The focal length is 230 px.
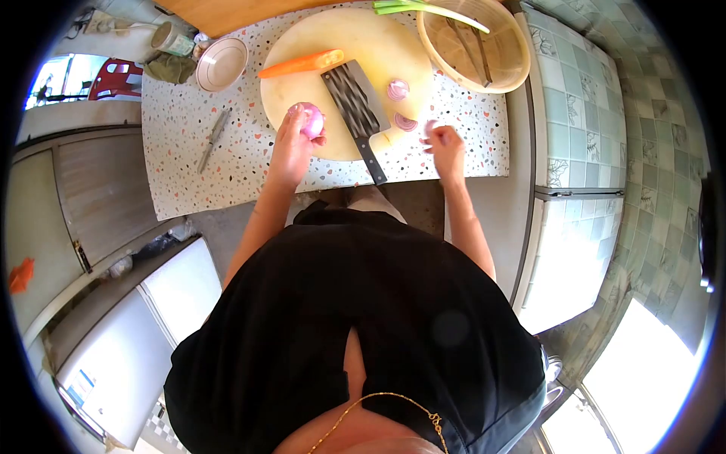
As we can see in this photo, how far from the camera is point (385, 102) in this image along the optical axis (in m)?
0.470

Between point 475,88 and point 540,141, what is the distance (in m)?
0.245

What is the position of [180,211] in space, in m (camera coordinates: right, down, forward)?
(-0.595, -0.064, 0.598)

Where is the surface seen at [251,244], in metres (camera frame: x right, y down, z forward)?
(-0.175, 0.023, 0.344)

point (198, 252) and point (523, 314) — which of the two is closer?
point (523, 314)

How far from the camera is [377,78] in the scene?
17.70 inches

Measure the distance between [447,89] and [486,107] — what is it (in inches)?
5.25

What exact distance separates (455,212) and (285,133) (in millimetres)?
323

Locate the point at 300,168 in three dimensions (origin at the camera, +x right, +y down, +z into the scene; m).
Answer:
(-0.100, -0.103, 0.369)

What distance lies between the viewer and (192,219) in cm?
130.9

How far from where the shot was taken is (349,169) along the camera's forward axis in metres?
0.590

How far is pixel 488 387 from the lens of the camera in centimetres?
13.5

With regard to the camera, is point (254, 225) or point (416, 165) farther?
point (416, 165)

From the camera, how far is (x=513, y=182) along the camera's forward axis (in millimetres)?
610

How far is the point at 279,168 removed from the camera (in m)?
0.334

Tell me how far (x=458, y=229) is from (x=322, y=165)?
1.209ft

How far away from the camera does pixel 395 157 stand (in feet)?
1.904

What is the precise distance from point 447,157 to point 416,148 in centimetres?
19.0

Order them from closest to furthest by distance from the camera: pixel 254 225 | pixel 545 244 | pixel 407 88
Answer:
1. pixel 254 225
2. pixel 407 88
3. pixel 545 244

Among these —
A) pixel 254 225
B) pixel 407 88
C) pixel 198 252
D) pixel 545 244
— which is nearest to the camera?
pixel 254 225

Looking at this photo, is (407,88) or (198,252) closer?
(407,88)

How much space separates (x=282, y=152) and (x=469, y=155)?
1.633 ft

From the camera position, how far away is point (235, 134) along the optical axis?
0.532 metres
